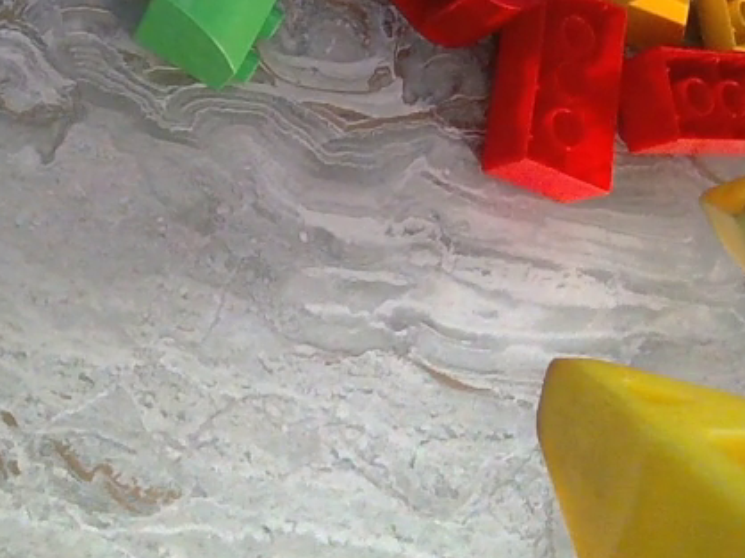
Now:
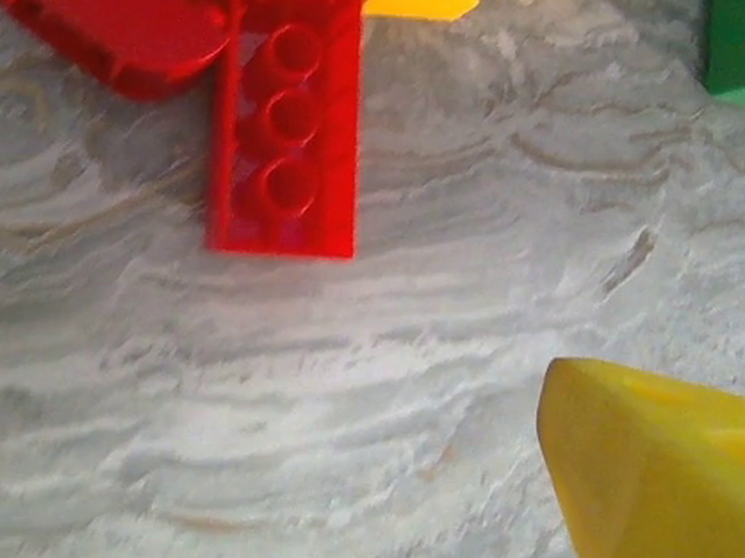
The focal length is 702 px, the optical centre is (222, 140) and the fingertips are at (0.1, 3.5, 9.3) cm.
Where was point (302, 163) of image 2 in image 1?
[577, 114]
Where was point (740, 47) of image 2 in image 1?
out of view
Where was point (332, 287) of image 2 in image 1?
[553, 222]
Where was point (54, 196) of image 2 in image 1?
[369, 94]
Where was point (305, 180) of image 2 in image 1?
[579, 128]
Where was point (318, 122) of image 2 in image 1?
[590, 89]
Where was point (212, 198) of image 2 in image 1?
[496, 125]
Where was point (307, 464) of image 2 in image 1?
[523, 355]
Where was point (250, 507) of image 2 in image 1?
[479, 376]
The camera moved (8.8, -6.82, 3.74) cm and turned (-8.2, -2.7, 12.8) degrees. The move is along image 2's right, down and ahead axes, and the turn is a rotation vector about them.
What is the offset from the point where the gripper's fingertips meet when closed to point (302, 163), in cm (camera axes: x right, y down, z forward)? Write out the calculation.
In image 1: (577, 114)
Lens distortion: small
Without the rotation = (577, 114) rotated by (8.2, 2.7, -12.8) degrees = (602, -76)
Parallax in x = 602 - 302 = 300 px
Pixels from centre = 602 - 222 = 380 px
Depth = (focal length * move right - pixels from centre * move ahead) / parallax = (702 * 8.8 - 380 * 3.74) / 300 = (6177.6 - 1421.2) / 300 = 4756.4 / 300 = 15.9 cm
Right of the camera = (x - centre x) * depth / focal length = (302 - 222) * 15.9 / 702 = 1.8 cm
Down from the camera = (y - centre y) * depth / focal length = (163 - 140) * 15.9 / 702 = 0.5 cm
Offset = (right, down, depth) - fingertips = (1.8, 0.5, 15.9) - (0.1, 3.5, 9.3) = (1.7, -3.0, 6.6) cm
Is that point where the fingertips would close? no
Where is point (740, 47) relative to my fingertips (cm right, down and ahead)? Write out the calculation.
In image 1: out of view, so can't triangulate
Estimated depth ~ 20.1 cm
Right of the camera ~ 15.1 cm
Down from the camera ~ -2.7 cm
Offset = (right, down, depth) - fingertips = (15.1, -2.7, 20.1) - (0.1, 3.5, 9.3) = (15.0, -6.2, 10.8) cm
Is that point where the fingertips would close? no
